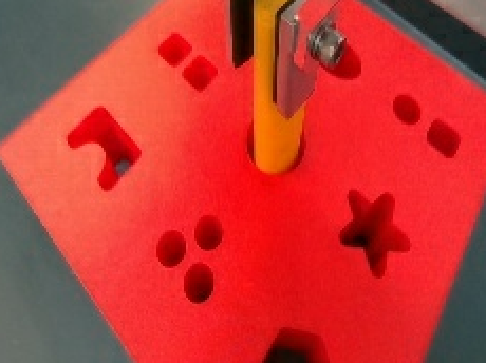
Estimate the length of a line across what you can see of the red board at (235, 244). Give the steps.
Real span ≈ 23.3 cm
Opposite edges: (124, 343), (442, 62)
Span in pixels = √((442 - 124)² + (343 - 62)²) = 424 px
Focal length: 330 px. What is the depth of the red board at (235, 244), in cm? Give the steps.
Depth = focal length × real span / span in pixels = 330 × 23.3 / 424 = 18.1 cm
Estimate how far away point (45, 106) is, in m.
0.204
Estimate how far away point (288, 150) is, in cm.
18.6
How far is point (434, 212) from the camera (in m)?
0.182
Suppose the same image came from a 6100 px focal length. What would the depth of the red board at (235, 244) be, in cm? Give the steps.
Depth = focal length × real span / span in pixels = 6100 × 23.3 / 424 = 335.2 cm
